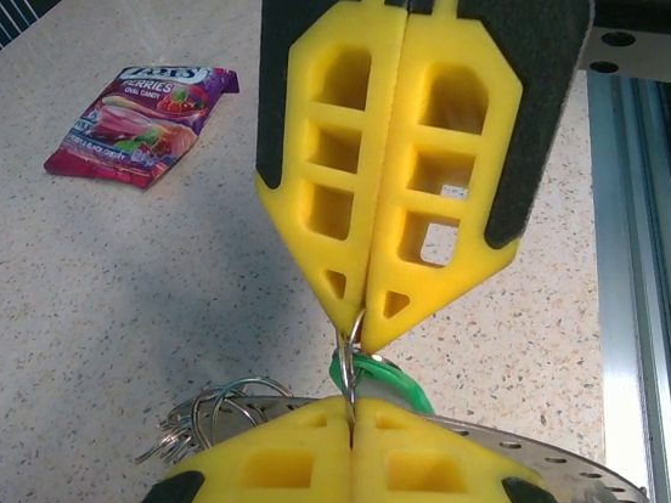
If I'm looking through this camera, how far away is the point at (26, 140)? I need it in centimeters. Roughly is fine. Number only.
48
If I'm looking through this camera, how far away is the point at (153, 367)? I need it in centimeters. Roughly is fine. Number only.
30
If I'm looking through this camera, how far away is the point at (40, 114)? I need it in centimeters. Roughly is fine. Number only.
51
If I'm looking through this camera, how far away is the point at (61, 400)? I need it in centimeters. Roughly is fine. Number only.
30
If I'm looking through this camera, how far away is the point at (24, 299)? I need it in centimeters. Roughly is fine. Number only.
35
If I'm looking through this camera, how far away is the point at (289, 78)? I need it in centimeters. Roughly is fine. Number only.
8
